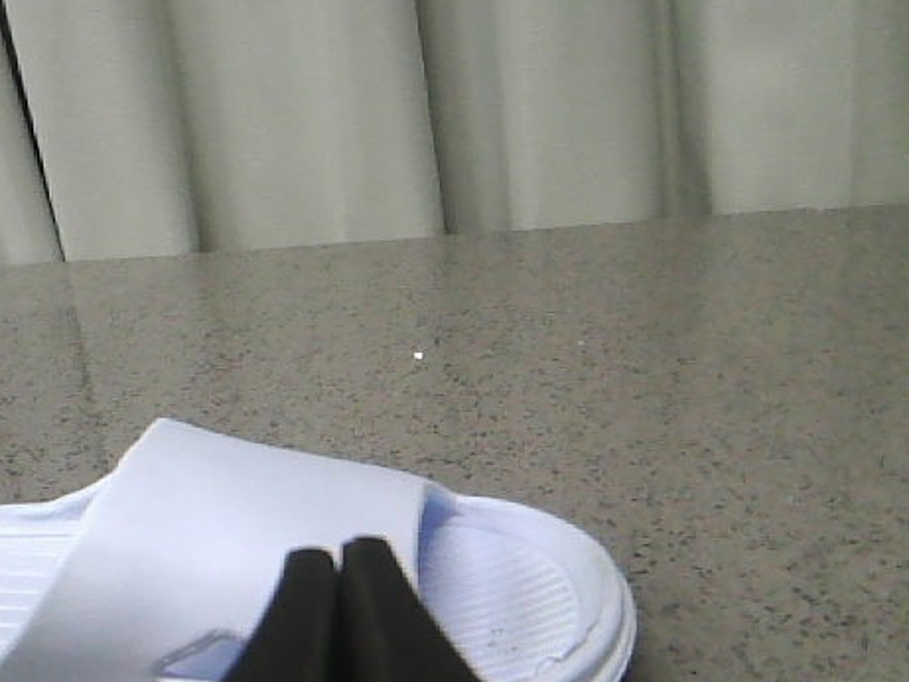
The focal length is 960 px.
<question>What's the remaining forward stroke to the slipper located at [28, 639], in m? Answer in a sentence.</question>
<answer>Counting only the direction the gripper points, the slipper located at [28, 639] is ahead of the jaw tips by 0.076 m.</answer>
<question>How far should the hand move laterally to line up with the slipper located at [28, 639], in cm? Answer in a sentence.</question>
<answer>The side-to-side move that centers the gripper on the slipper located at [28, 639] is 6.7 cm to the left.</answer>
